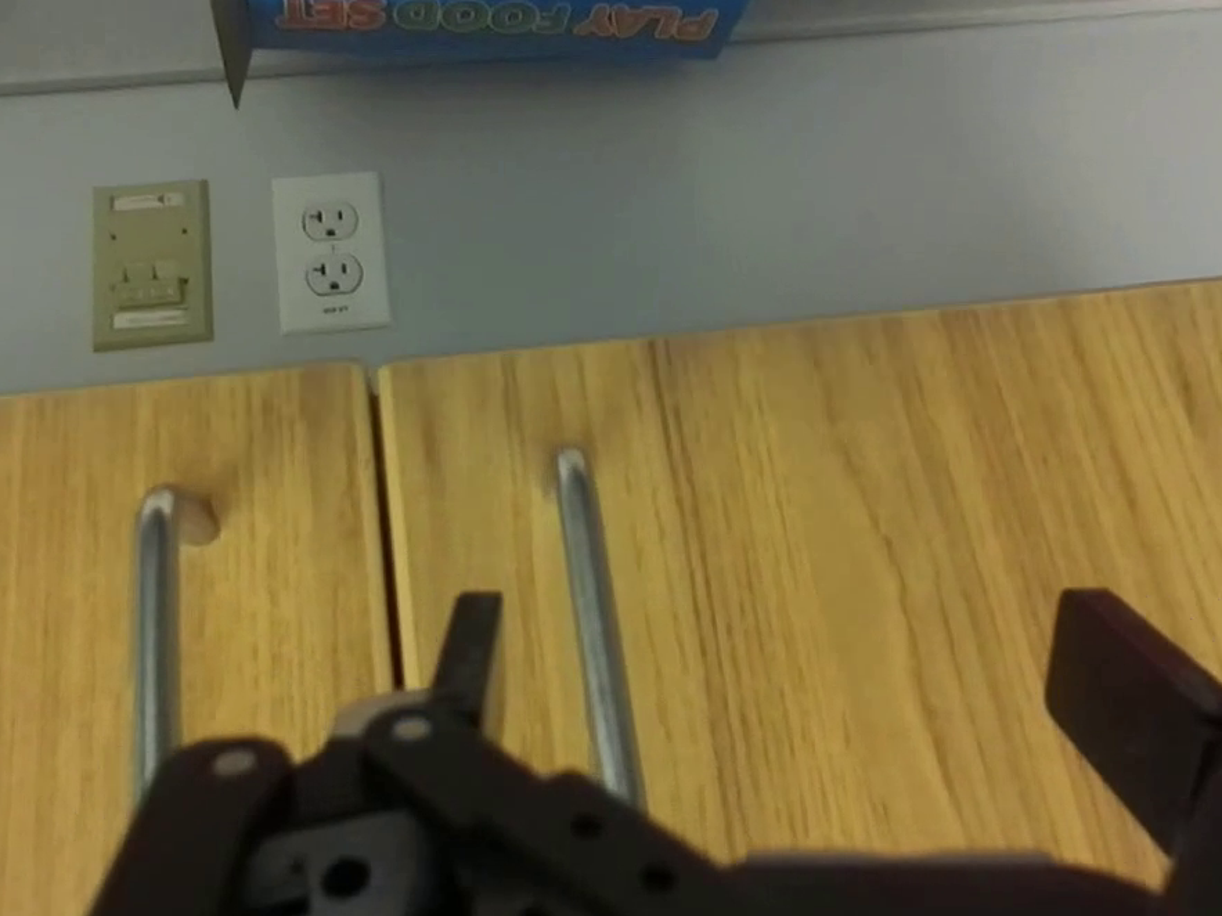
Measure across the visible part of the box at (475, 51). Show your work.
Actual size ≈ 30.0 cm
Opposite edges: (220, 51), (720, 51)
Size in the image = 720 - 220 = 500 px
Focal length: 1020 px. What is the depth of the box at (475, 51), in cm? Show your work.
Depth = focal length × actual size / size in the image = 1020 × 30.0 / 500 = 61.2 cm
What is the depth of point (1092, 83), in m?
0.72
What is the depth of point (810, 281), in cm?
65.9
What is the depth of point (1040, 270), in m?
0.67
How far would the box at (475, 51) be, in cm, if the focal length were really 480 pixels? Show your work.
Depth = focal length × actual size / size in the image = 480 × 30.0 / 500 = 28.8 cm
